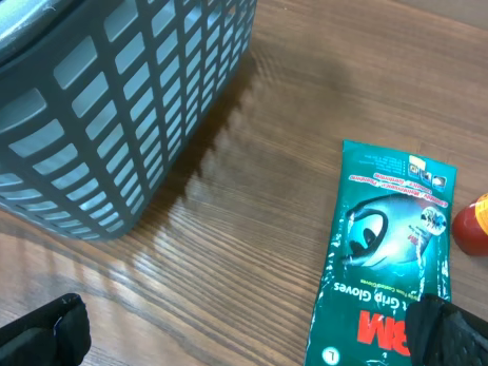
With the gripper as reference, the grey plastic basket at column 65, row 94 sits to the left.
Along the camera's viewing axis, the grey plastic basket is 6 inches out.
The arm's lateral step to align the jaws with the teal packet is 5 inches to the right.
